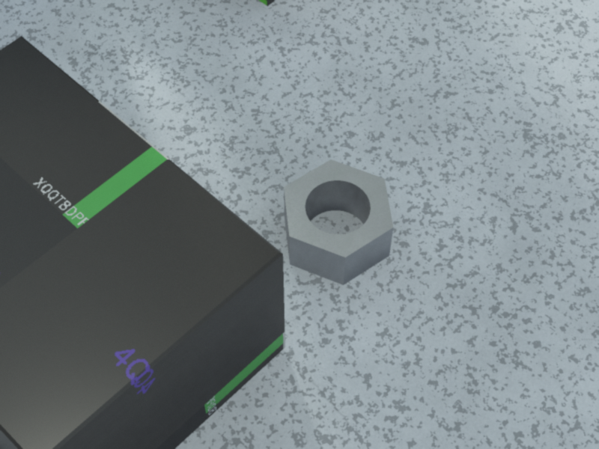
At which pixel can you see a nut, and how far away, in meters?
(340, 196), 0.338 meters

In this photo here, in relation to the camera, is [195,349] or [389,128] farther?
[389,128]

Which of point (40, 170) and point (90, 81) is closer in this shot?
point (40, 170)

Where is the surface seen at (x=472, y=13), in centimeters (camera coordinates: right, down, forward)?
(6.5, -8.0, 39.4)

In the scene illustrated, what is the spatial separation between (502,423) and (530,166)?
3.72 inches

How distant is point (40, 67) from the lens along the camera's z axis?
0.305 meters

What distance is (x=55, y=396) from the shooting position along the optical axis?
24.9 cm

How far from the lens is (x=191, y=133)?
0.362 metres

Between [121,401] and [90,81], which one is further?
[90,81]

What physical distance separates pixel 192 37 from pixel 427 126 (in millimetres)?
94

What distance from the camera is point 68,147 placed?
28.9 cm

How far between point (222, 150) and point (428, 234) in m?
0.076

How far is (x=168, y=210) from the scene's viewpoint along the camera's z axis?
27.8cm

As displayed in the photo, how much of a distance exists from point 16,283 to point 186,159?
103 mm

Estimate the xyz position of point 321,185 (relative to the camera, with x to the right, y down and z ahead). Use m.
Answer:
(0.007, -0.012, 0.331)

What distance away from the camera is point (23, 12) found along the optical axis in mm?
394

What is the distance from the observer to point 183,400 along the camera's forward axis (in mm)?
281

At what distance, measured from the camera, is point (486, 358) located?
31.5 centimetres
